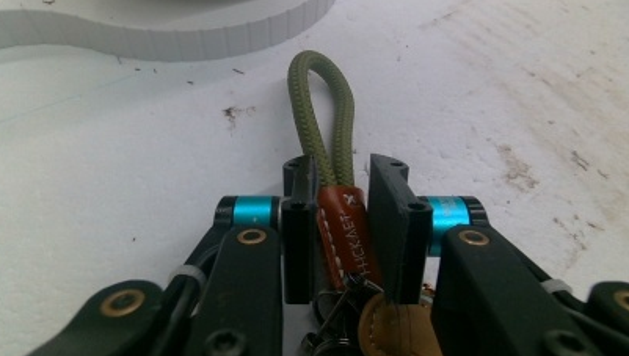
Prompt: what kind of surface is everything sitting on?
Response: a white surface with dark specks and smudges

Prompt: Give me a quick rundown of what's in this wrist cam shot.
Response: A black two-jaw gripper with bright blue parts is positioned around a strap that has an olive green cord loop and a brown stitched section with lettering. Some dark metal hardware and a tan piece sit at its lower end. A white object with a curved, ridged edge is at the top left, and there are dark specks scattered on the pale surface.

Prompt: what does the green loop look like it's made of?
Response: braided cord

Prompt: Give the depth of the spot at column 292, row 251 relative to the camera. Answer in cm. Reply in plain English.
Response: Relative to the camera, the spot at column 292, row 251 sits at a depth of 7.7 centimeters.

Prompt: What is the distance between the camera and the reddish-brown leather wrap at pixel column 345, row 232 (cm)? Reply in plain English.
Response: From the viewpoint of this photo, the reddish-brown leather wrap at pixel column 345, row 232 is 9.4 centimeters away.

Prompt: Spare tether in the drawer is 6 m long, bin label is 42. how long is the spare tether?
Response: 6 m

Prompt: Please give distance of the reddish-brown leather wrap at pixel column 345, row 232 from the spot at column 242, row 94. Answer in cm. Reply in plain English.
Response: Measured point to point, the reddish-brown leather wrap at pixel column 345, row 232 and the spot at column 242, row 94 are 8.2 centimeters apart.

